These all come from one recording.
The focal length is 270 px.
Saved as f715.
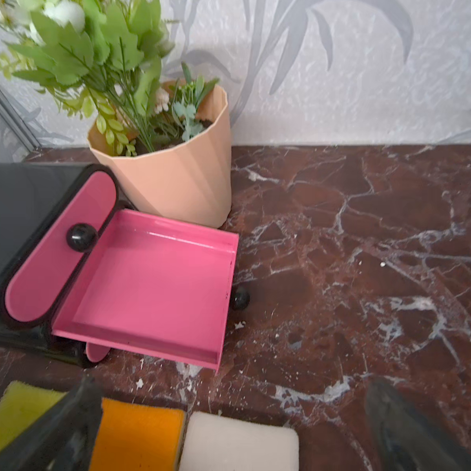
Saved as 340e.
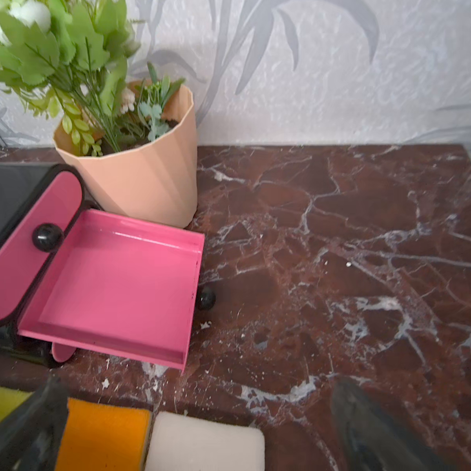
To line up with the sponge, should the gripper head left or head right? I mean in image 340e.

Left

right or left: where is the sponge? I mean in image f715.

Left

